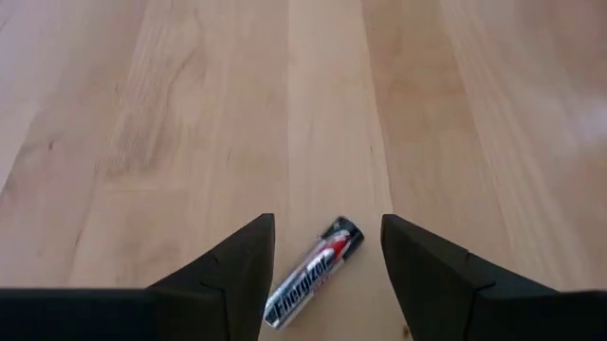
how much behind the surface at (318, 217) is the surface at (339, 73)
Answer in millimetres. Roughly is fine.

37

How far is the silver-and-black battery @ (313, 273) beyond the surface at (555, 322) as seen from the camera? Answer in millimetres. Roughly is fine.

77

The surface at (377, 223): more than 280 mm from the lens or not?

no

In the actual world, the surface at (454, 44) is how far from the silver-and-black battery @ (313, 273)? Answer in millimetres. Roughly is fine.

159

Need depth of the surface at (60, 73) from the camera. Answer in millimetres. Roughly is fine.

190

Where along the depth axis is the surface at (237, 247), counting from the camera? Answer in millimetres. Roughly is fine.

75

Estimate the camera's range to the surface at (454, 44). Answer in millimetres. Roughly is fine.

183

